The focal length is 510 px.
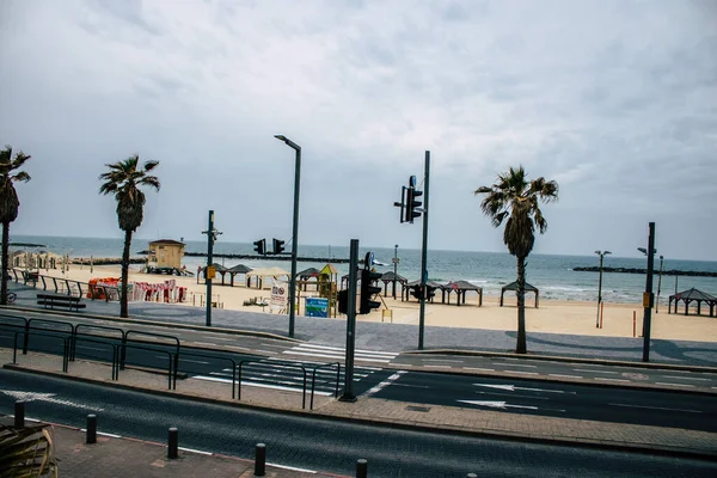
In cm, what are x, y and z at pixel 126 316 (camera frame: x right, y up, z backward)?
(-1336, -443, -2906)

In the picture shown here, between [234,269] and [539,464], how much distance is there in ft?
202

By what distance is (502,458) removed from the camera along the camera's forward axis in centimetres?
1066

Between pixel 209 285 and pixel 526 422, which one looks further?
pixel 209 285

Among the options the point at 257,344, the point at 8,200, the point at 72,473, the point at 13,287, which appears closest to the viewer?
the point at 72,473

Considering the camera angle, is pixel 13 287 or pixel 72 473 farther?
pixel 13 287

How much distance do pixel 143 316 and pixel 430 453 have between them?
25.0 metres

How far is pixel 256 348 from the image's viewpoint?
23031 millimetres

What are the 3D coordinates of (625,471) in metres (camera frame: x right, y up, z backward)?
(5.34, -4.65, -10.11)

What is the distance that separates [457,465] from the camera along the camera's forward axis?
10.1m

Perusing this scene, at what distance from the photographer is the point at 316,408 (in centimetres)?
1348

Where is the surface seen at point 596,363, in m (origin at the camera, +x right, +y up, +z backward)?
(10.62, -5.56, -22.53)

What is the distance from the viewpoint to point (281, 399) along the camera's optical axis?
14281 millimetres

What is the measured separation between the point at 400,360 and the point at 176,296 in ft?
96.5

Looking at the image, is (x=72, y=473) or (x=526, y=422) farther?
(x=526, y=422)

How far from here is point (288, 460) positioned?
32.8 feet

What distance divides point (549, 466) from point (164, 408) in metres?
9.42

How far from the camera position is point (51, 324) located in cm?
2562

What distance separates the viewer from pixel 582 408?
15.0m

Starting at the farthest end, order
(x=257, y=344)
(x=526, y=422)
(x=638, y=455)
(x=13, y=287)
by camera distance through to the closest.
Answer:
(x=13, y=287), (x=257, y=344), (x=526, y=422), (x=638, y=455)

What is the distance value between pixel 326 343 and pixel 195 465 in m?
15.7

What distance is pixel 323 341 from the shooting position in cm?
2555

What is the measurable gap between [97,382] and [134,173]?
1773 centimetres
